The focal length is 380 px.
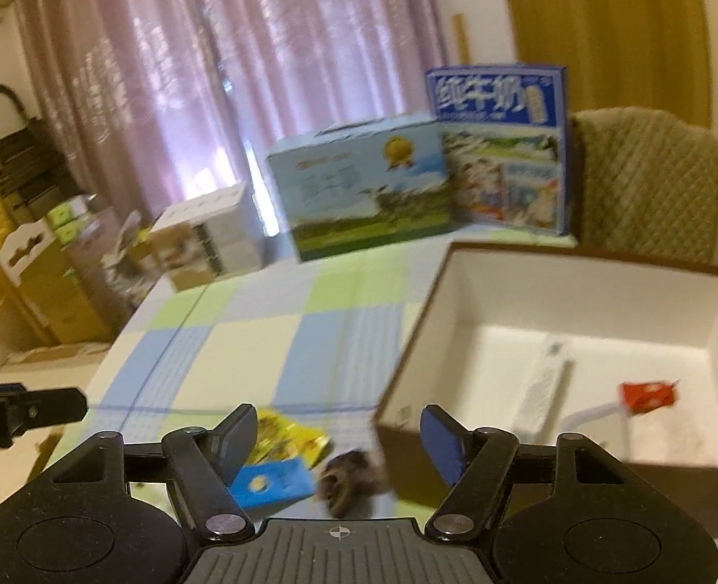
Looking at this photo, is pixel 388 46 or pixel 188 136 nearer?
pixel 388 46

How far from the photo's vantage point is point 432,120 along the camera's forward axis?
1.826ft

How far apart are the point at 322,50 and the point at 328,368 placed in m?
1.323

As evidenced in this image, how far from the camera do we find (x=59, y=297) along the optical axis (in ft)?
3.413

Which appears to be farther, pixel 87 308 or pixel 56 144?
pixel 56 144

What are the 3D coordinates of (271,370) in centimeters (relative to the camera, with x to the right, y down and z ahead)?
(-11.0, 9.8, 47.4)

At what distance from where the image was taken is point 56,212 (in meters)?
1.183

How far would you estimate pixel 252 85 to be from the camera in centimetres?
135.5

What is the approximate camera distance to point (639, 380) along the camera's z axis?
13.26 inches

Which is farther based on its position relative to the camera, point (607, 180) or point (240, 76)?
point (240, 76)

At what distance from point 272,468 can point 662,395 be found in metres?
0.388

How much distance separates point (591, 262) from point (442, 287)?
0.544ft

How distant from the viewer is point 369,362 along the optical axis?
454mm

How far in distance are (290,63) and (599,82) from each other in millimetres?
1148

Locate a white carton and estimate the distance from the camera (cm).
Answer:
(545, 391), 31.8 cm

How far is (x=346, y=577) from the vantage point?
4.4 centimetres

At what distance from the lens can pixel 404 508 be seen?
0.968 feet

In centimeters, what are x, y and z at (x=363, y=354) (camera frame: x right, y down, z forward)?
(0.6, 7.5, 46.7)
